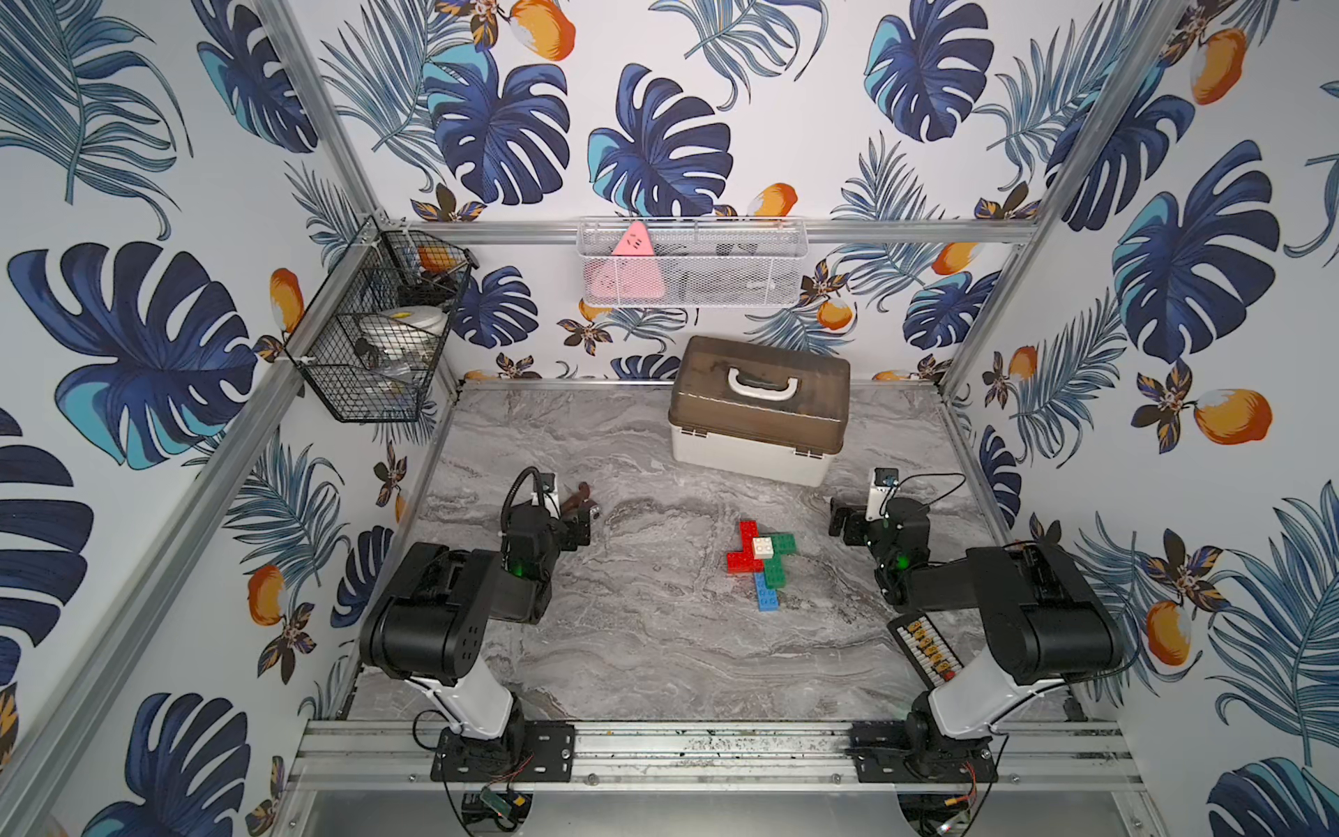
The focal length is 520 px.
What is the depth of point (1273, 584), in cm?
57.3
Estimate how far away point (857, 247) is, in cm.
100.0
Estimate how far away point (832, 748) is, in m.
0.772
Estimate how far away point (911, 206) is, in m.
0.933
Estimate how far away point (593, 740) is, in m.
0.780
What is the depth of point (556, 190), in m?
0.907
